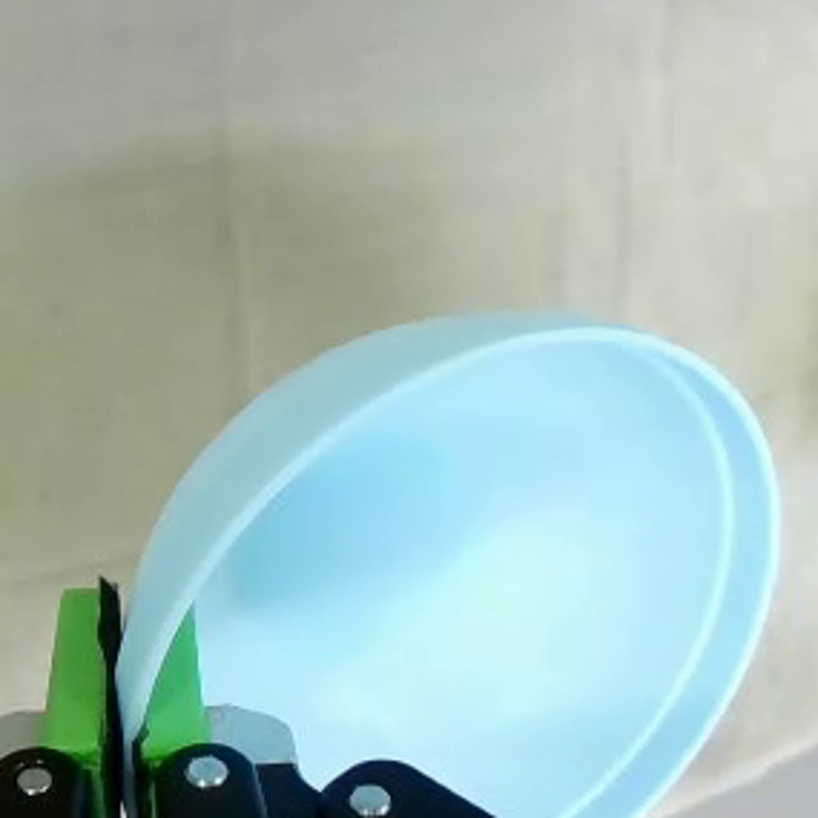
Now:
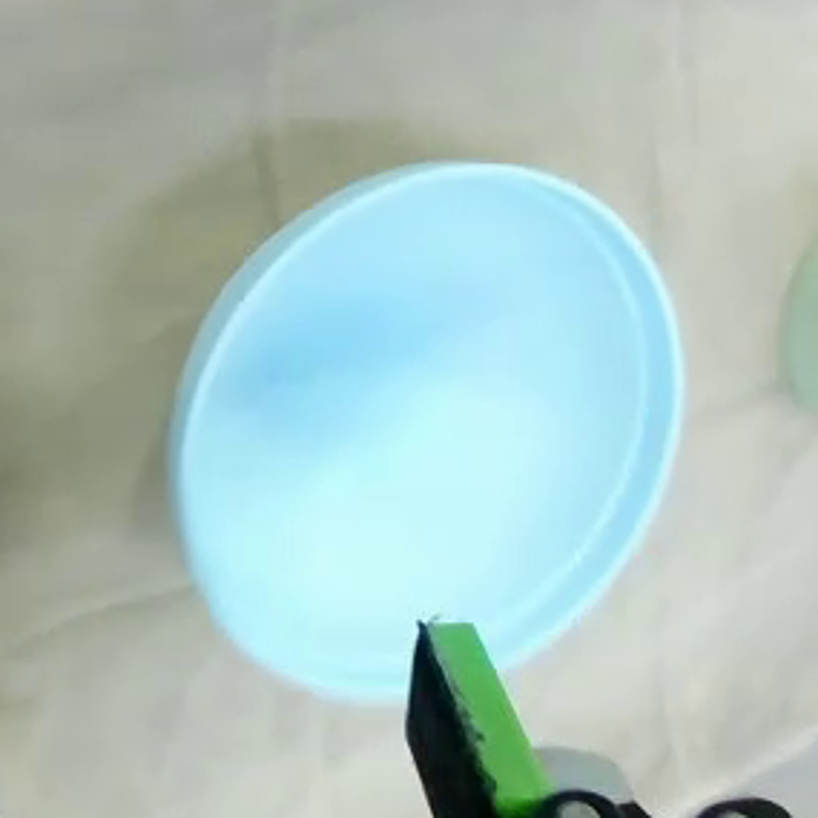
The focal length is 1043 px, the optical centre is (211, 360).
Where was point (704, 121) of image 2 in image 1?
[680, 128]
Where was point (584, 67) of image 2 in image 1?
[554, 64]
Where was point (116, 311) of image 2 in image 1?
[60, 279]
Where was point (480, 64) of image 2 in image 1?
[446, 54]
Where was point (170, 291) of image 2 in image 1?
[116, 262]
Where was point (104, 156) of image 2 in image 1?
[54, 124]
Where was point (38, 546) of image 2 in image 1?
out of view
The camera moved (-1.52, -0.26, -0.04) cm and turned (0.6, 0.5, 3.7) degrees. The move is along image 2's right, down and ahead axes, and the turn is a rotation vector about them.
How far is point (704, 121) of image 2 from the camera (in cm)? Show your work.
In image 1: (680, 128)
Lens distortion: too large to triangulate
Depth ~ 25.4 cm
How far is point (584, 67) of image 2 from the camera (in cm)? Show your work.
In image 1: (554, 64)
Lens distortion: too large to triangulate
Depth ~ 23.8 cm
